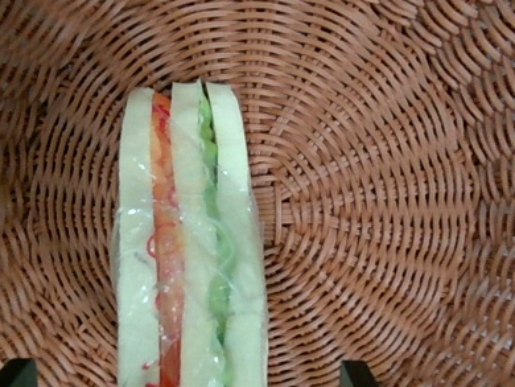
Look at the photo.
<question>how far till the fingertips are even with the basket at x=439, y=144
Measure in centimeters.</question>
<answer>about 8.6 centimeters</answer>
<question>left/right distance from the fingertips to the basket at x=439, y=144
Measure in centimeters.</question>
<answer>11.0 centimeters right</answer>
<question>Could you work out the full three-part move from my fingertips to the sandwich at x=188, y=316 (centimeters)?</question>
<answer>0.1 centimeters left, 1.8 centimeters up, 0.1 centimeters back</answer>
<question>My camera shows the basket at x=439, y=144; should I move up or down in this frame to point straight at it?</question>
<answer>up</answer>
